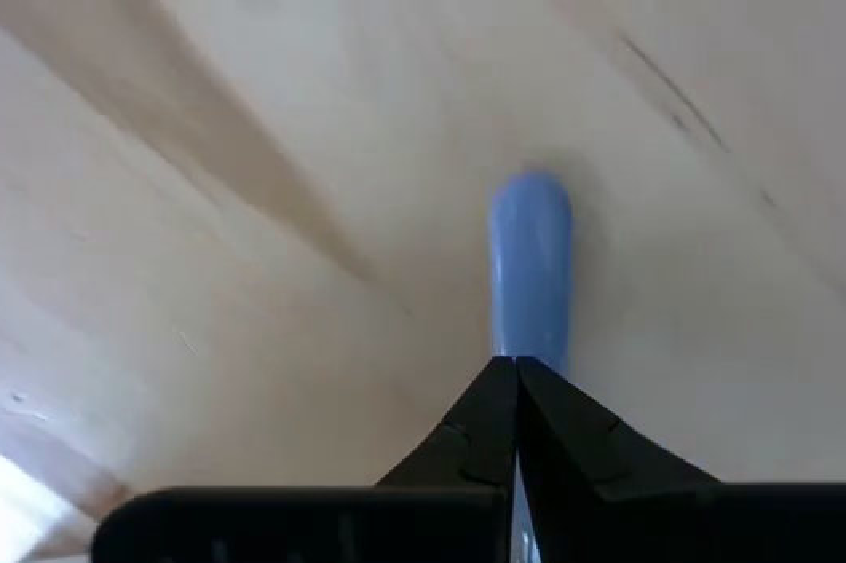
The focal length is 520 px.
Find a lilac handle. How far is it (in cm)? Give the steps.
Pixel: (530, 263)
Edges: (490, 273), (570, 273)
Span in pixels = 570 - 490 = 80 px
Physical span ≈ 1.8 cm
Distance = focal length · physical span / span in pixels = 520 · 1.8 / 80 = 11.7 cm
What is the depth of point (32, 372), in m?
0.132
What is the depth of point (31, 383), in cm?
13.3
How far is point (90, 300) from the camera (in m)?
0.127
